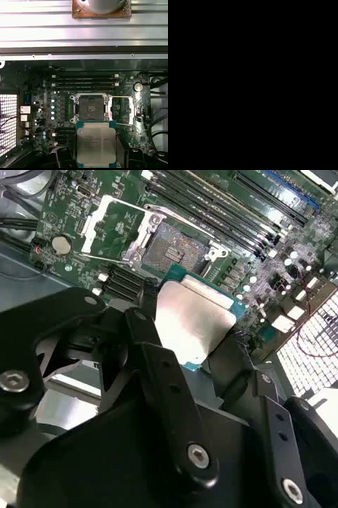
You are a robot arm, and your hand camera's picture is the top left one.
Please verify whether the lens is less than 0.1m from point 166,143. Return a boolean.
false
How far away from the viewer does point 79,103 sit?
0.334m
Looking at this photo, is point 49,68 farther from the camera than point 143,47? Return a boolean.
true
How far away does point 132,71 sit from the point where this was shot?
0.337m
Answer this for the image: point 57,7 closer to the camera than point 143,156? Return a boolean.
false
